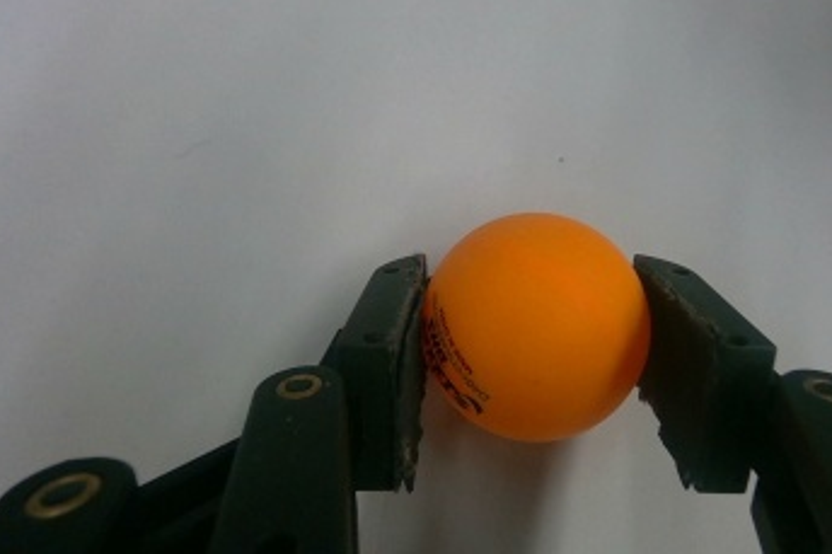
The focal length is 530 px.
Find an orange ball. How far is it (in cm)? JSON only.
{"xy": [535, 306], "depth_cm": 7.0}
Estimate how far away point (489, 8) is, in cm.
15.2
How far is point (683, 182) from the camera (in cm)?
14.3
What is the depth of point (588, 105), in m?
0.15
